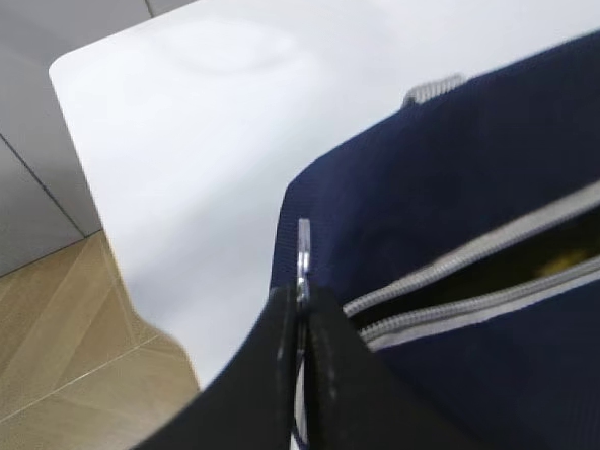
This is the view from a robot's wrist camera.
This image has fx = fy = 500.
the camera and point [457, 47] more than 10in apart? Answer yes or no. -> Yes.
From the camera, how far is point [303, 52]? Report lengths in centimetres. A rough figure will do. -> 57cm.
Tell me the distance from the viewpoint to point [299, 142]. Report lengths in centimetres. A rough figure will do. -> 48cm.
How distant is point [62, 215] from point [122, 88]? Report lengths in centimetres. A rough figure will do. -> 89cm.
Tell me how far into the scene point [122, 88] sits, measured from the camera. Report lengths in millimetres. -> 571mm.
